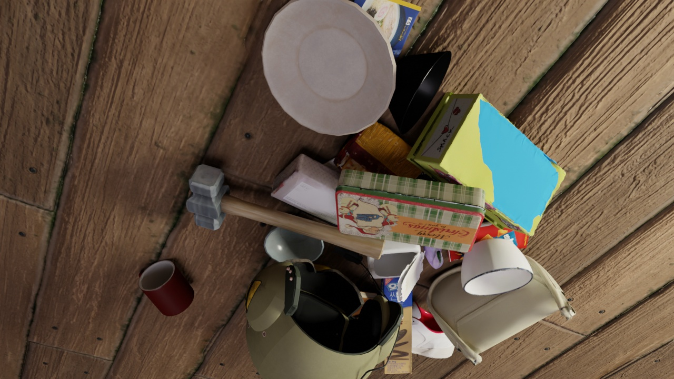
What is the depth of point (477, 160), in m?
0.674
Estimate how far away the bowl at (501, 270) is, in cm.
82.6
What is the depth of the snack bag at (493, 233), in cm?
86.4
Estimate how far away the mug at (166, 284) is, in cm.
93.8
